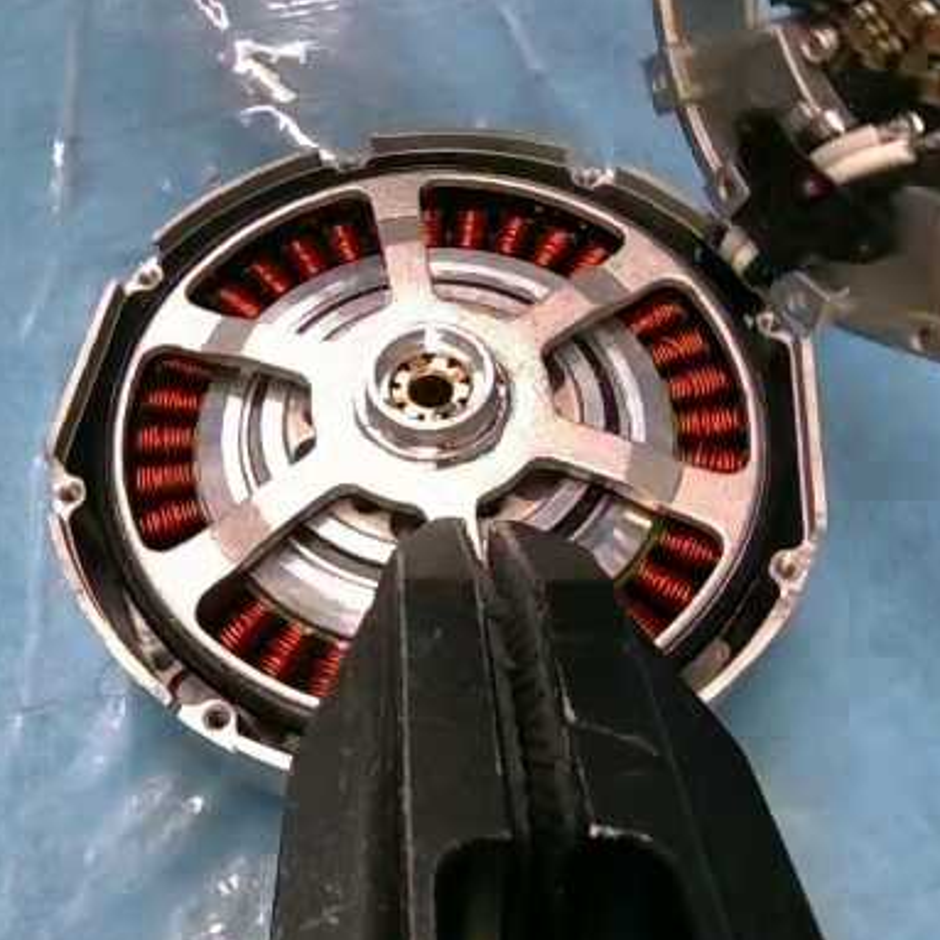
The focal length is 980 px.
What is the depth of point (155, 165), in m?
0.198
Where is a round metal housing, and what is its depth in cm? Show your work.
Position in the image: (413, 332)
Edges: (58, 497), (812, 375)
Apparent size = √((812 - 58)² + (497 - 375)²) = 764 px
Real size ≈ 9.0 cm
Depth = focal length · real size / apparent size = 980 · 9.0 / 764 = 11.5 cm
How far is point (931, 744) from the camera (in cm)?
12.3
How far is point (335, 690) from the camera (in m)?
0.075
